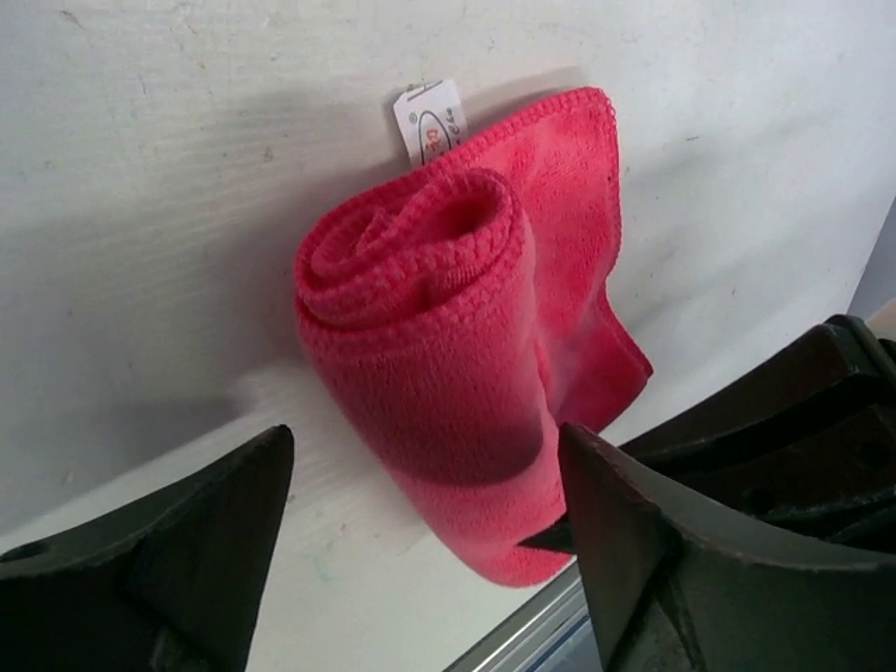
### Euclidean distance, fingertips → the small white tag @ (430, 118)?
It's 9 cm.

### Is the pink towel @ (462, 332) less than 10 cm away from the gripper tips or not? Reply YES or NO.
YES.

